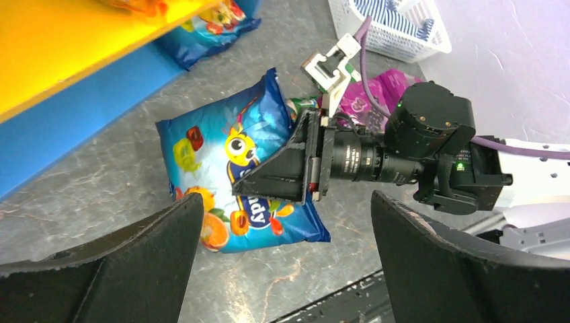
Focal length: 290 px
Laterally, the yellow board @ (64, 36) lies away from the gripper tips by 21.2 cm to the left.
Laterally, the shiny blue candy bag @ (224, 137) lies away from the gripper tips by 6.7 cm to the left.
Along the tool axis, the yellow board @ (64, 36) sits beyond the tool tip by 18.8 cm.
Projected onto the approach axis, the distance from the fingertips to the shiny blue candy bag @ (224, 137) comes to 14.0 cm.
